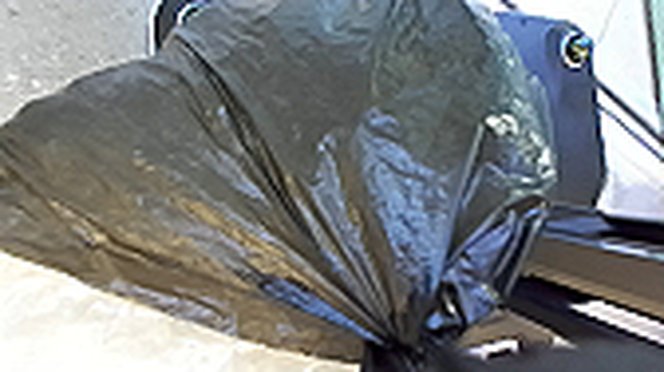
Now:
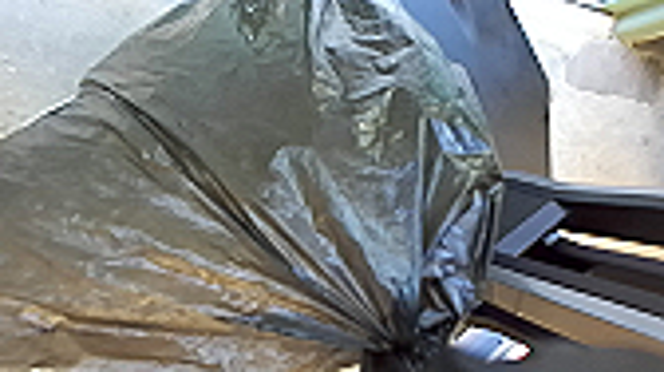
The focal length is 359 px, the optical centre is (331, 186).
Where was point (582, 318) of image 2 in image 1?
out of view
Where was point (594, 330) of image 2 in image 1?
out of view
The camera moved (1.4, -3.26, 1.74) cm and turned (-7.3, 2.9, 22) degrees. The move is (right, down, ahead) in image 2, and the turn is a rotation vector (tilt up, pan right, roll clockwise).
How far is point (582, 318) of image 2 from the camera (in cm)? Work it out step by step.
In image 1: out of view, so can't triangulate
Depth by eye ~ 17.4 cm
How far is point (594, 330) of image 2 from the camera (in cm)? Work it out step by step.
In image 1: out of view, so can't triangulate
Depth by eye ~ 17.0 cm
